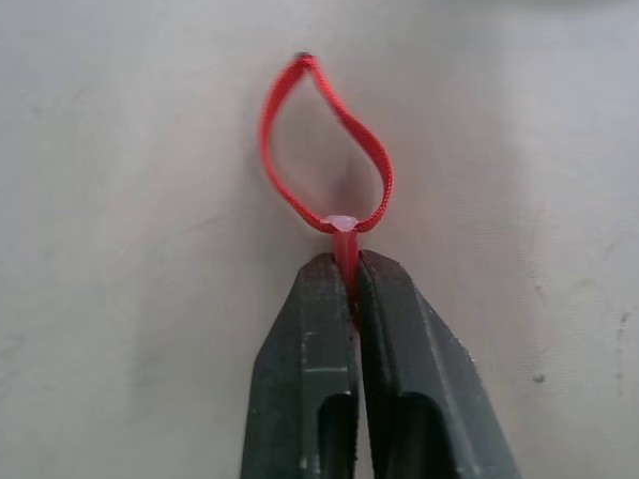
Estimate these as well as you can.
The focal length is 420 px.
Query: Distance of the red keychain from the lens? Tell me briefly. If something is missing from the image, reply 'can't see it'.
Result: 11.3 centimeters or so.
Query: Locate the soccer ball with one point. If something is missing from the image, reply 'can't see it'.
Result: can't see it
